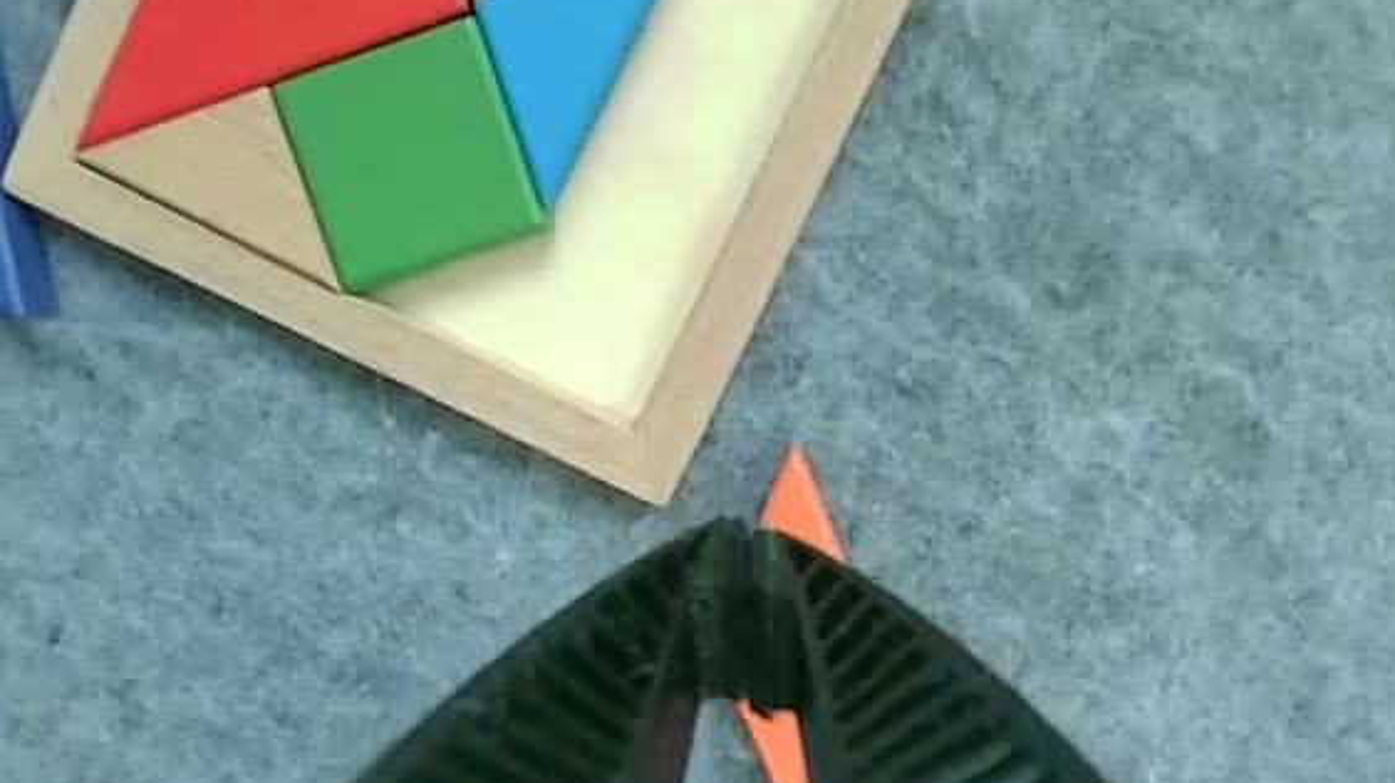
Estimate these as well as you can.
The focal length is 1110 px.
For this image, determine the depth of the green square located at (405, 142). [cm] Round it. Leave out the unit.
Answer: 18
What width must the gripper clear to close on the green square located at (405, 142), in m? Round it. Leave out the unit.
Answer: 0.03
